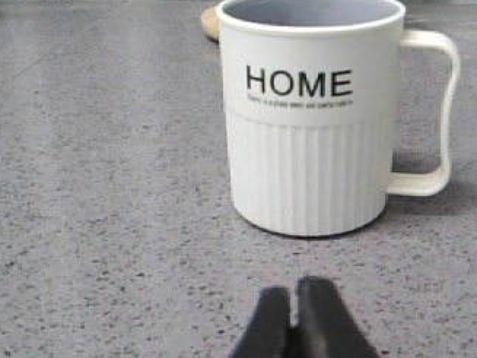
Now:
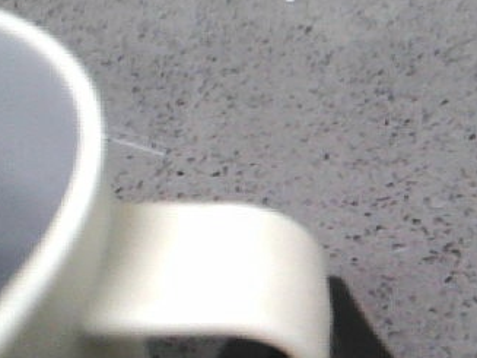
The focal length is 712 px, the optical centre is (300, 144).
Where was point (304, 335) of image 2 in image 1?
moved
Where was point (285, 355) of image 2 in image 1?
on the gripper
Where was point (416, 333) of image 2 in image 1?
out of view
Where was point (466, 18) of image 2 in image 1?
out of view
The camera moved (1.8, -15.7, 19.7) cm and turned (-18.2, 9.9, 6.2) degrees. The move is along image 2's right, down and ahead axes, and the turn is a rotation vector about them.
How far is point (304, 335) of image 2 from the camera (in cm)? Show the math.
Match in image 1: it moved, so can't triangulate
Depth ≈ 8.4 cm
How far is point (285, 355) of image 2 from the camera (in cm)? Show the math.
Match in image 1: it moves with the camera, so can't triangulate
Depth ≈ 9.1 cm
